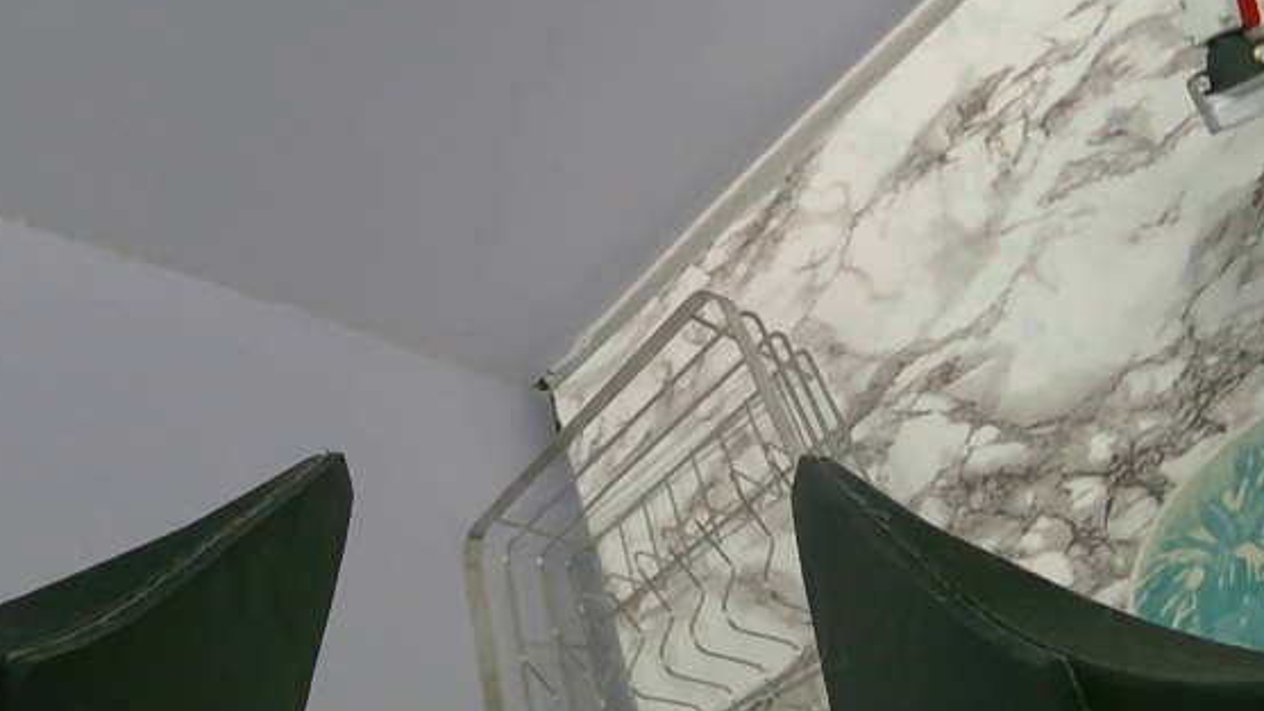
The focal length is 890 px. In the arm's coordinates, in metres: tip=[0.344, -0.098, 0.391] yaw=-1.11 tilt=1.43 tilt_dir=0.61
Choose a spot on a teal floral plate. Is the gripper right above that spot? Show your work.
Teal floral plate: pixel (1233, 557)
Spot straight below the gripper: (1223, 691)
Offset right in the picture ≈ 0.019 m
Offset up in the picture ≈ 0.054 m
Picture right, in the arm's axes = (cos(yaw), sin(yaw)) = (cos(-1.11), sin(-1.11)) = (0.445, -0.896)
Picture up, in the arm's axes = (-sin(yaw), cos(yaw)) = (0.896, 0.445)
Move = offset right * picture right + offset up * picture up = 0.019 * (0.445, -0.896) + 0.054 * (0.896, 0.445) = (0.057, 0.007) m
New position = tip + move = (0.344, -0.098) + (0.057, 0.007) = (0.401, -0.091) m
Distance to move = sqrt(0.057^2 + 0.007^2) = 0.057 m
Lined up (within 0.02 m)? 0.057 >= 0.02, so no
